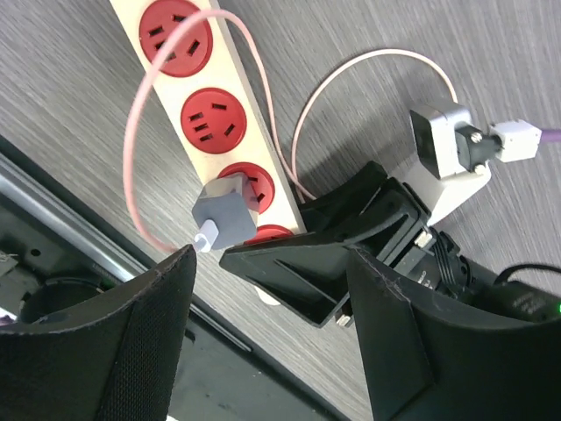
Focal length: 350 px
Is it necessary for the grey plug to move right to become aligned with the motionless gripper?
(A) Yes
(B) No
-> A
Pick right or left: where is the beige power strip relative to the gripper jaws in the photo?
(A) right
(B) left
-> B
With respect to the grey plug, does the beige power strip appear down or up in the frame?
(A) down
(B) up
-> B
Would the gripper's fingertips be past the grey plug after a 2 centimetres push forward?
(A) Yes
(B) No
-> B
